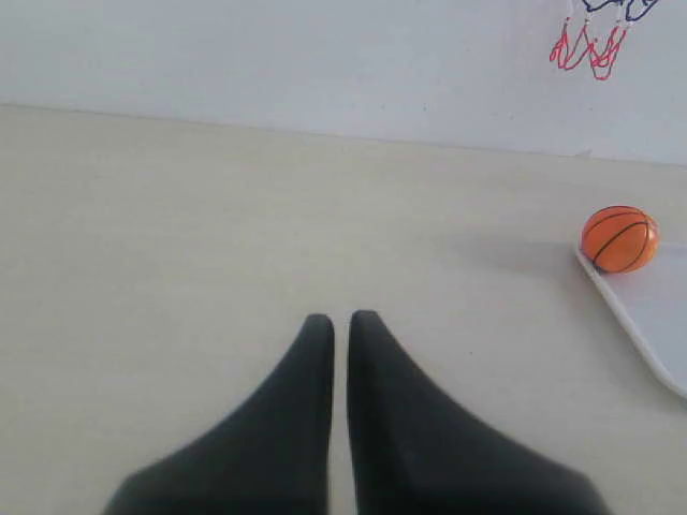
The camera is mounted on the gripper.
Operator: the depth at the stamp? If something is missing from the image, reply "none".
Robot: none
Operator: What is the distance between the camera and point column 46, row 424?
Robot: About 29.8 cm
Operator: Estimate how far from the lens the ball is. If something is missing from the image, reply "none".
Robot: About 44.9 cm
